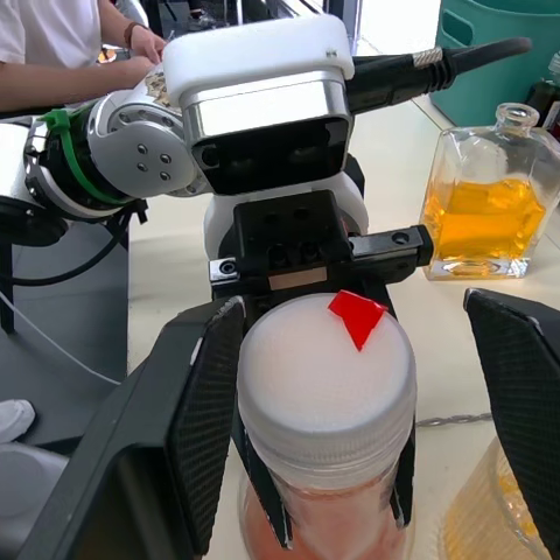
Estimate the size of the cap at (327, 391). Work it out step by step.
Real size ≈ 4.2 cm
Endpoints: (327, 294), (327, 489)
Size in pixels = 489 - 294 = 195 px
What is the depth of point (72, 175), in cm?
24.4
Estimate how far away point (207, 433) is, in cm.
7.7
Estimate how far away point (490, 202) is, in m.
0.350
